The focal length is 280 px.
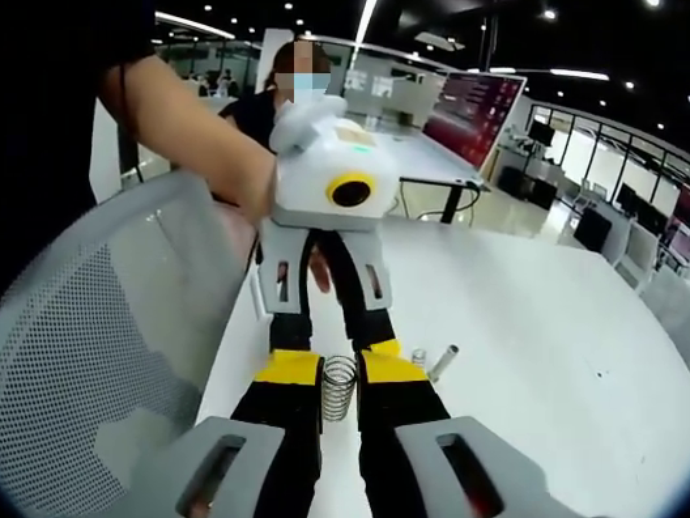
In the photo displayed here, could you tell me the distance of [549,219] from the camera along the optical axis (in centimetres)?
385.3

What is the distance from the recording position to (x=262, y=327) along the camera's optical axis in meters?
0.317

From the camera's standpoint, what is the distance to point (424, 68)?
4.568 metres

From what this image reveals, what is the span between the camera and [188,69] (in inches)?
161.08

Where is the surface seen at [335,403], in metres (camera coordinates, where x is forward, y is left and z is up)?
(0.123, 0.004, -0.071)

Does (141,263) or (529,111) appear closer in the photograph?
(141,263)

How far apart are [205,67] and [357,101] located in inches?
130.74

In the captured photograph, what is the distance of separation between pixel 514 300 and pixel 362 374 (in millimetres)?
475

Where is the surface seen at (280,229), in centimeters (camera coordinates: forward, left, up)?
(17.7, 4.2, 1.9)

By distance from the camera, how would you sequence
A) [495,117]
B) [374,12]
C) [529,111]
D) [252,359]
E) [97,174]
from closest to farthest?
[252,359] → [495,117] → [97,174] → [374,12] → [529,111]

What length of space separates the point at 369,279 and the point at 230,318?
0.692ft

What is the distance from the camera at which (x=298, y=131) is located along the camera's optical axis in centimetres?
14.7

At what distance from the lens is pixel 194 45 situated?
149.70 inches

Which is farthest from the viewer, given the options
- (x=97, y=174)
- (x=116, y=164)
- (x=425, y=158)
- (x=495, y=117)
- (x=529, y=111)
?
(x=529, y=111)

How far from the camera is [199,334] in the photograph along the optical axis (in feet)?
0.909

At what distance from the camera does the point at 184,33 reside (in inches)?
140.57

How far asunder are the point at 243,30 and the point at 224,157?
608.5 cm

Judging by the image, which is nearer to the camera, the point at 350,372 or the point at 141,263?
the point at 350,372

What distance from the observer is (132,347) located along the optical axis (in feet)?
0.611

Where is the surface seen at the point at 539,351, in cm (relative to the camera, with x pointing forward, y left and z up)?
(34.7, -31.0, -15.4)

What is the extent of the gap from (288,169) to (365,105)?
5.802 meters

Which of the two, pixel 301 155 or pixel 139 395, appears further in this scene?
pixel 139 395

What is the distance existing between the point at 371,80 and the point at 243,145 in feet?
19.101
